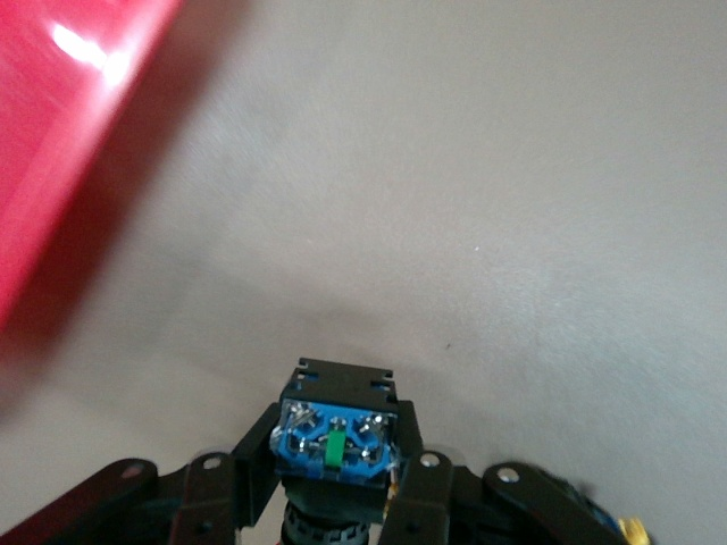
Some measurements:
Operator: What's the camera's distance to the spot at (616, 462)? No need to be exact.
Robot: About 0.20 metres
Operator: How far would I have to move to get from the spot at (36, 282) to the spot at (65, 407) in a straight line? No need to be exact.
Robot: About 0.06 metres
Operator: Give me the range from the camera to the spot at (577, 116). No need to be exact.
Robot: About 0.18 metres
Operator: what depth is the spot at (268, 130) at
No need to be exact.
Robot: About 0.18 metres
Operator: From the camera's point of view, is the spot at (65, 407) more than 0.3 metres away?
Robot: No
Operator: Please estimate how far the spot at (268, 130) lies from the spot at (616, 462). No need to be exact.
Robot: About 0.22 metres
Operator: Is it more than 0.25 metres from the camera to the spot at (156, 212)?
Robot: No
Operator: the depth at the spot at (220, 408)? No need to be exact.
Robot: About 0.20 metres
